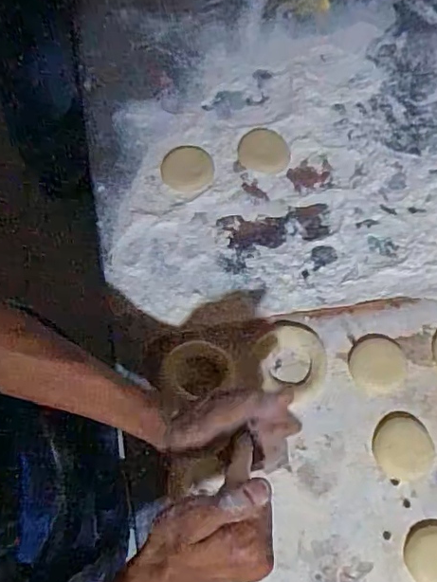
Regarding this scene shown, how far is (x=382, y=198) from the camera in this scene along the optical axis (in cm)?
62.5

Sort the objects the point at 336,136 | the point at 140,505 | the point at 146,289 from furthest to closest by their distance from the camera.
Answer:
the point at 336,136
the point at 146,289
the point at 140,505

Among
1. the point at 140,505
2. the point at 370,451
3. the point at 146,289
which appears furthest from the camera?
the point at 146,289

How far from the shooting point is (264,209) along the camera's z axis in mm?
625

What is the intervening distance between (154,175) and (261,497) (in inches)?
16.10

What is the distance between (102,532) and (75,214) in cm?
35.1

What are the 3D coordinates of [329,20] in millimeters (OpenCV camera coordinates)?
(142, -347, 708)

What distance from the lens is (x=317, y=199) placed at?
2.051 ft

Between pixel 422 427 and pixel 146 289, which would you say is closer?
pixel 422 427

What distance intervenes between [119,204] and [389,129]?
1.084ft

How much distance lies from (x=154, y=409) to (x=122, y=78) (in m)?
0.450

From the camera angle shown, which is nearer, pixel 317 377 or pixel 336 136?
pixel 317 377

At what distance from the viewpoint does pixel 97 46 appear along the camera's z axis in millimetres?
690

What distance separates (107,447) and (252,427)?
0.141 metres

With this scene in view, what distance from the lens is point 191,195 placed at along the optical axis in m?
0.625

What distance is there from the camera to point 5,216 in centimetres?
60.8

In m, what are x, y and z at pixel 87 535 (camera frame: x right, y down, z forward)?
(-0.111, 0.208, 0.450)

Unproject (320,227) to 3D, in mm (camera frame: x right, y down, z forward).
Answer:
(115, -71, 614)

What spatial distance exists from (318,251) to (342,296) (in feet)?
0.187

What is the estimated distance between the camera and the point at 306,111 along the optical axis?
0.660 m

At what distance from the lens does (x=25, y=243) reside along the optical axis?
60.5 centimetres

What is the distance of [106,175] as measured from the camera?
0.635 meters

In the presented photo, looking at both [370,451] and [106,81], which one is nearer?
[370,451]
